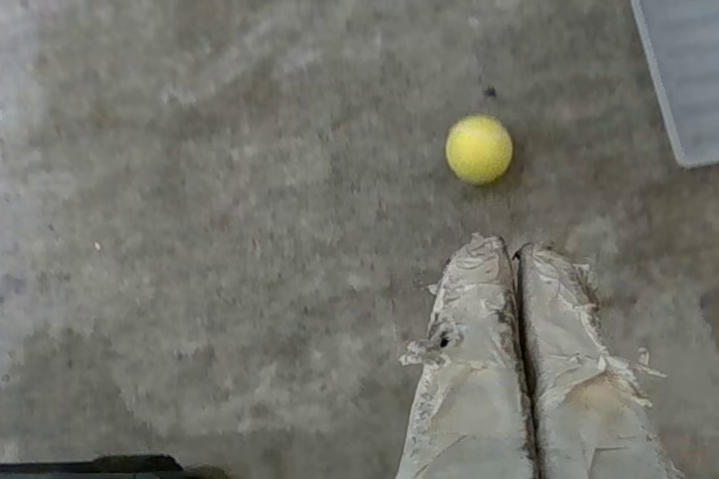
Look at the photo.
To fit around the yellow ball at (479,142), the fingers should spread 7 cm.
